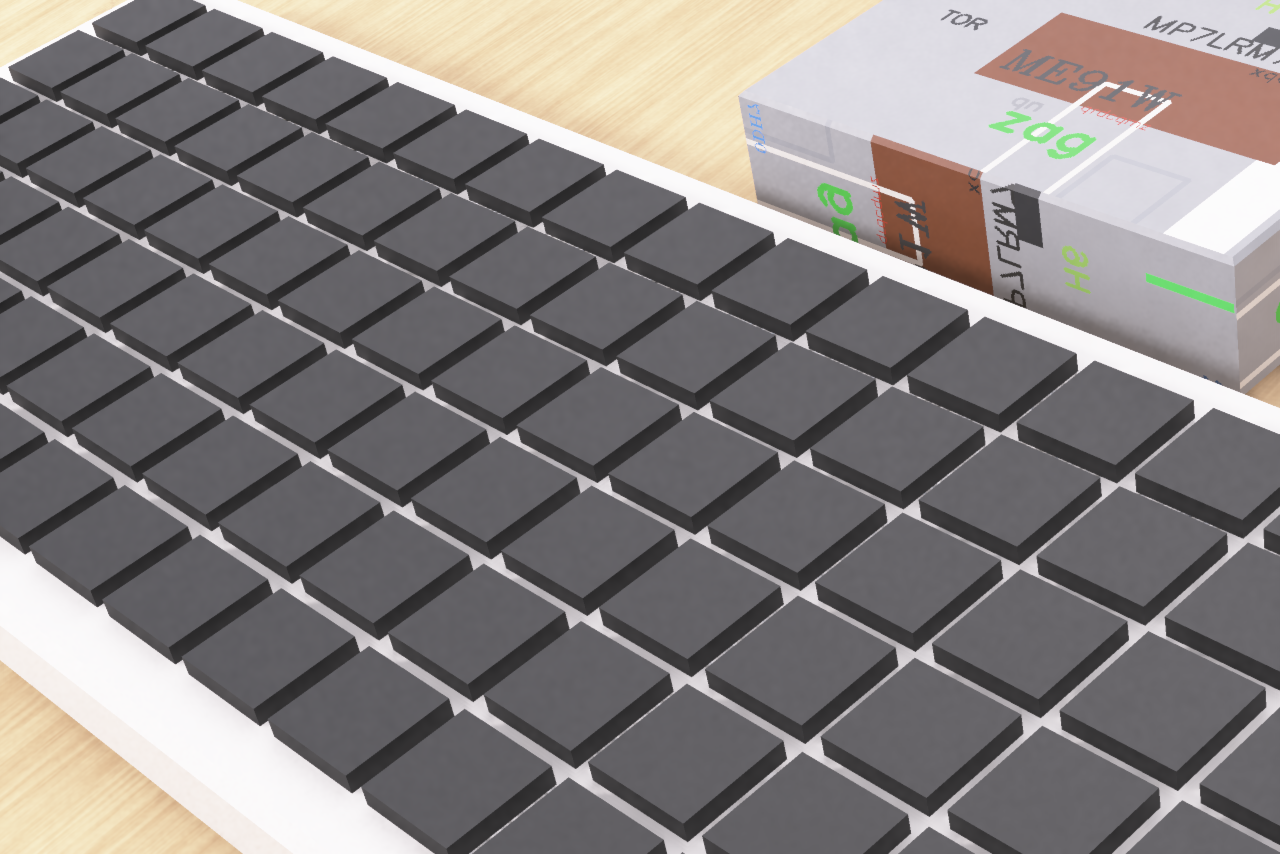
The z-distance from the camera to the point at (420, 839) is 27.9 centimetres.
The scene depth at the point at (774, 28) is 45.2 centimetres.
The point at (740, 378) appears at a camera distance of 33.6 centimetres.
Of the two, the point at (1271, 563) and the point at (388, 474), the farther is the point at (388, 474).
